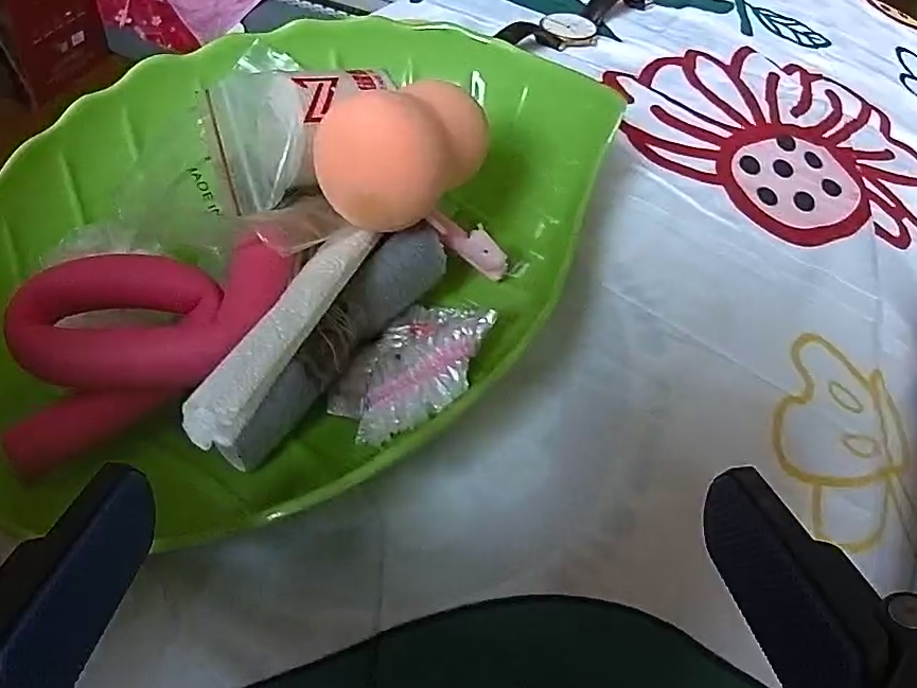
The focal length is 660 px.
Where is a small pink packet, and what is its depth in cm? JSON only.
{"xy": [425, 365], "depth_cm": 16.2}
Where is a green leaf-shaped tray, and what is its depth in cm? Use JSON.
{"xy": [531, 153], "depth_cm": 22.3}
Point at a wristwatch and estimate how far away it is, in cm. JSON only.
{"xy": [568, 27], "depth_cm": 32.8}
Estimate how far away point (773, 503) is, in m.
0.088
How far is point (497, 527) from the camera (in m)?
0.164
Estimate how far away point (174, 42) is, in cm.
142.6
